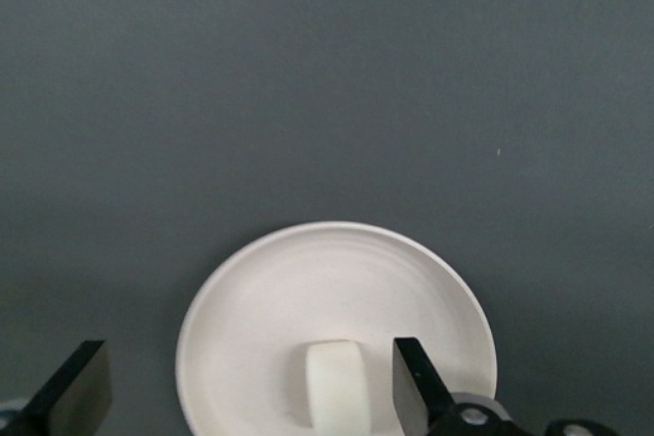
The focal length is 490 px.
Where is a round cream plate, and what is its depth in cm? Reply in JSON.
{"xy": [255, 282], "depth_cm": 31.0}
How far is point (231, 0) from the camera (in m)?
0.297
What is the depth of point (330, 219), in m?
0.314
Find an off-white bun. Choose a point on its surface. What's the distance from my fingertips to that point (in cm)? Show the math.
Where the fingertips would meet: at (253, 371), depth ≈ 16.4 cm
Off-white bun: at (336, 391), depth ≈ 30.7 cm
Forward = object depth - fingertip depth = 30.7 - 16.4 = 14.3 cm
Right of the fingertips ≈ 4.3 cm
Down from the fingertips ≈ 6.7 cm
Straight-line distance = √(forward² + right² + down²) = √(14.3² + 4.3² + 6.7²) = 16.4 cm
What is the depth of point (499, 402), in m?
0.325
